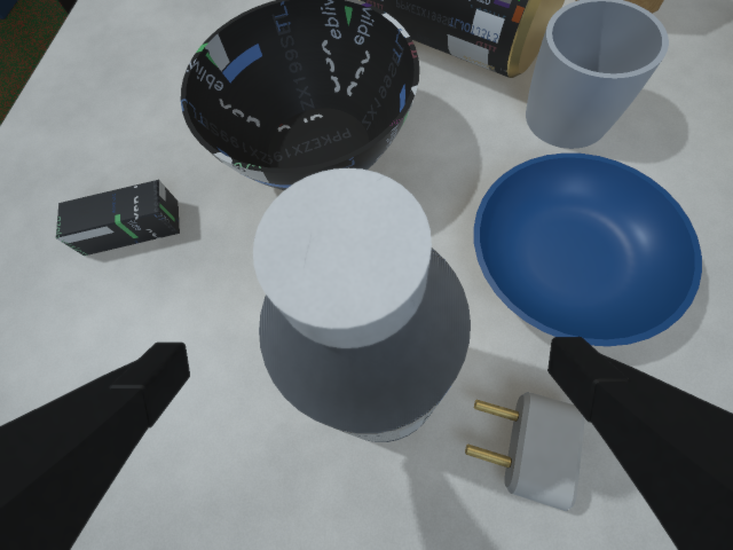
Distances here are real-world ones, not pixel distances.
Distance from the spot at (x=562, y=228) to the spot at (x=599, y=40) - 108 mm
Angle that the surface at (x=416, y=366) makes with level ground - 63 degrees
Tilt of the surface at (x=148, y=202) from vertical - 90 degrees
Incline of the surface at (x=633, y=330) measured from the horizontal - 53 degrees
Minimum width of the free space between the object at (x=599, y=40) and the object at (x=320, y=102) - 64 mm
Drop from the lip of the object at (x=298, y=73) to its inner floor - 53 mm
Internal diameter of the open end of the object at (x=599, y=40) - 50 mm
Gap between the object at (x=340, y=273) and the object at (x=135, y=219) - 114 mm
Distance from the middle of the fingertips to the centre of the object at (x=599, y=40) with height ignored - 199 mm
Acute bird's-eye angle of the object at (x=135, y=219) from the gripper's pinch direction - 12 degrees
